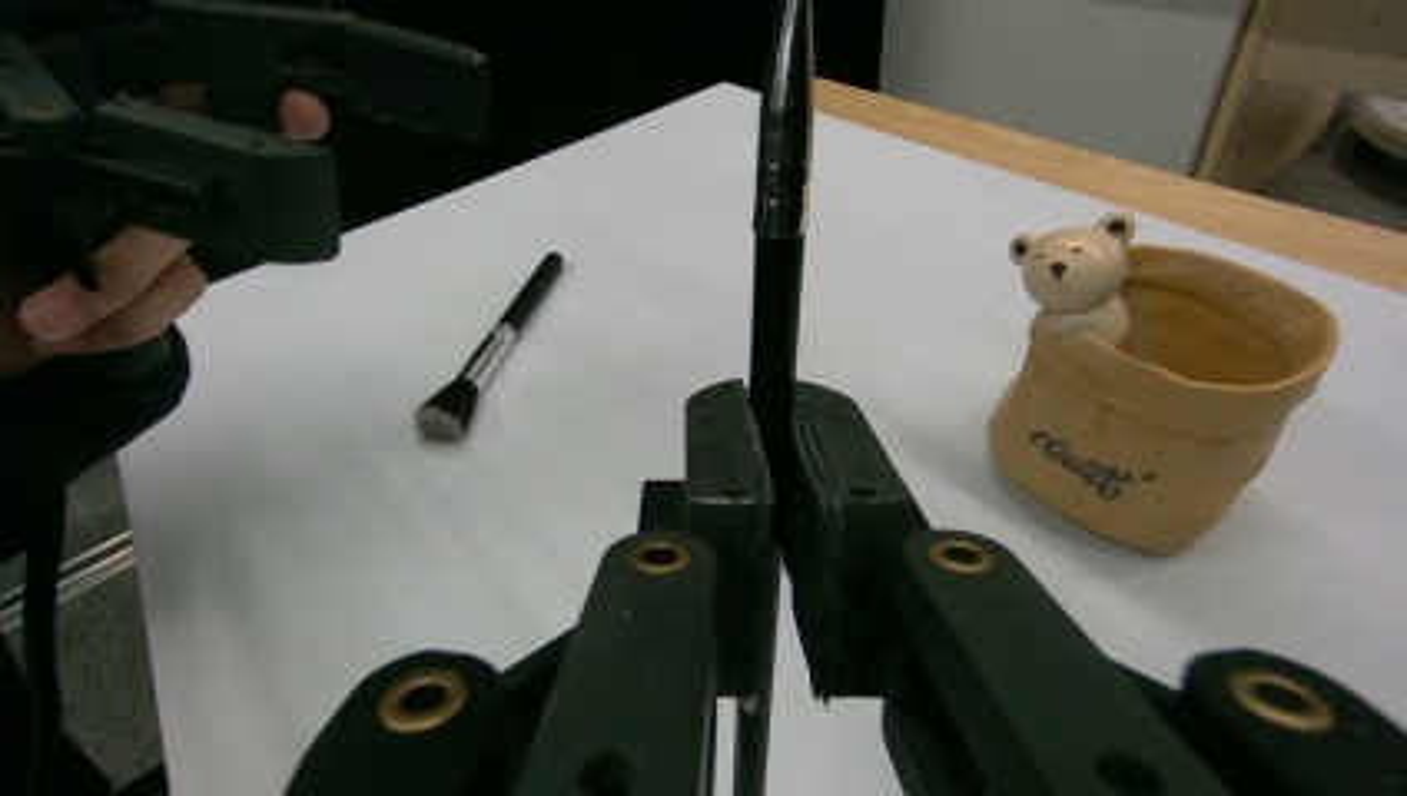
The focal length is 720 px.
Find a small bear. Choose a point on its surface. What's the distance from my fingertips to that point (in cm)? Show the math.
Where the fingertips would meet: at (758, 439), depth ≈ 11.2 cm
Small bear: at (1073, 260), depth ≈ 20.4 cm
Forward = object depth − fingertip depth = 20.4 − 11.2 = 9.2 cm
Right of the fingertips ≈ 9.7 cm
Down from the fingertips ≈ -4.6 cm
Straight-line distance = √(forward² + right² + down²) = √(9.2² + 9.7² + (-4.6)²) = 14.1 cm
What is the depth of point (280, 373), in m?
0.383
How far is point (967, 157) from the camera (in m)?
0.510
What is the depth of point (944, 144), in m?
0.530
